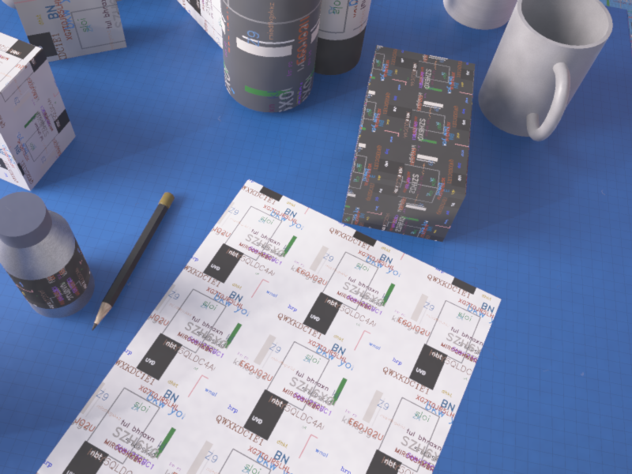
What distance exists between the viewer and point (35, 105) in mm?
447

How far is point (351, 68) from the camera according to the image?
570mm

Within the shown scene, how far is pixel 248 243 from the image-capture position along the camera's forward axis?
47.3cm

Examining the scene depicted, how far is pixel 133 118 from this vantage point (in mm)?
524

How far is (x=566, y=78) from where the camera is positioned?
46.6 centimetres

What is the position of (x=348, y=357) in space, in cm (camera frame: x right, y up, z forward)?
(2.2, -8.1, 43.4)

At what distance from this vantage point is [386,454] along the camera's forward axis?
40.3 cm

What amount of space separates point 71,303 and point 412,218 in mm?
241

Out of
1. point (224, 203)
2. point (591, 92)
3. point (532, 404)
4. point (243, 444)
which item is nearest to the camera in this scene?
point (243, 444)

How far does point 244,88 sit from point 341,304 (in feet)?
0.629

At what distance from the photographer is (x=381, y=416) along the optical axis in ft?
1.363

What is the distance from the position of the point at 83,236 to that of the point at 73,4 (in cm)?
19.0

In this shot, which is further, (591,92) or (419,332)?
(591,92)

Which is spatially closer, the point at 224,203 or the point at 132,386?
the point at 132,386

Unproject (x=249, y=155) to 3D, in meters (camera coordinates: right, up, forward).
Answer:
(-0.053, 0.065, 0.514)

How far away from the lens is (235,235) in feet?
1.560

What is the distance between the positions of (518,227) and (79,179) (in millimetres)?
338

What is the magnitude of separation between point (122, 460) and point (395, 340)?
0.191 metres

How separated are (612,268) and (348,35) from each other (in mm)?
277

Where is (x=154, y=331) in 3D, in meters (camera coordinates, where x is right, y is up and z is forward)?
(-0.108, -0.063, 0.432)

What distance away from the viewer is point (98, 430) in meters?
0.397

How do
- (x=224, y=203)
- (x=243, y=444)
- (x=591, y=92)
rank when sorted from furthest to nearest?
(x=591, y=92) > (x=224, y=203) > (x=243, y=444)
